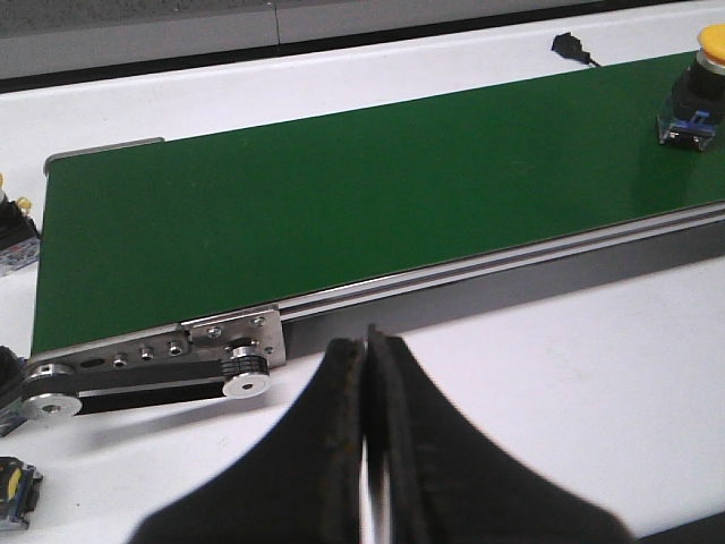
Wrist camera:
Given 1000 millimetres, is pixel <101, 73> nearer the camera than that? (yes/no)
yes
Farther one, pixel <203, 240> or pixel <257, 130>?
I'd go with pixel <257, 130>.
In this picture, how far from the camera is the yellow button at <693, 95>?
Somewhere near 358 millimetres.
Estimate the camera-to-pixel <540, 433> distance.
Approximately 335 millimetres.
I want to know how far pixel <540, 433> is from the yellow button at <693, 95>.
Somewhere around 234 millimetres.
